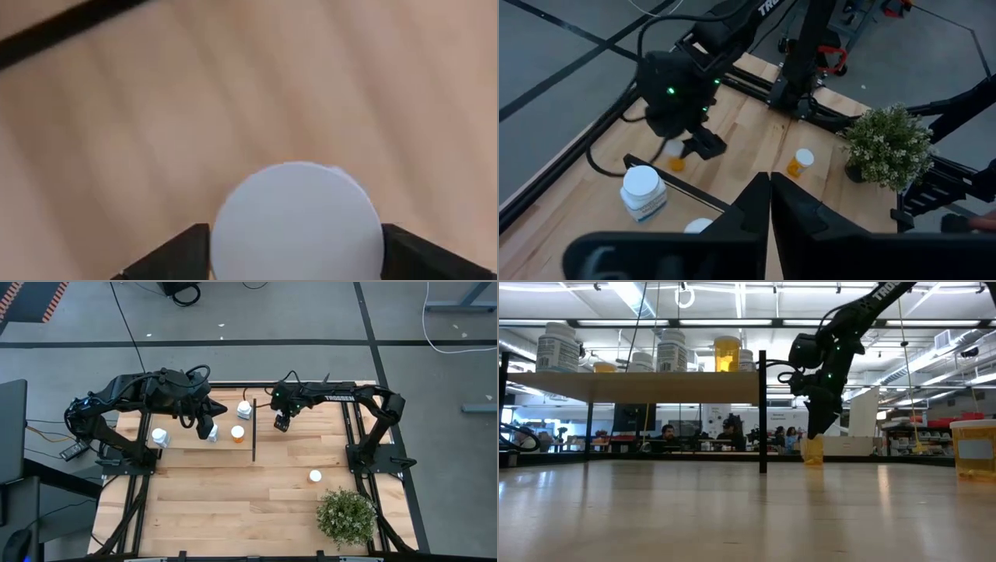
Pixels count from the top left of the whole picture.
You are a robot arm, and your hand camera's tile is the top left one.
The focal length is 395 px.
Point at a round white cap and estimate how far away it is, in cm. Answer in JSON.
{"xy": [298, 248], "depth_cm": 9.9}
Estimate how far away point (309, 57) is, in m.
0.17
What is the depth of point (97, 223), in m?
0.17
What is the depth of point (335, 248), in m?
0.10
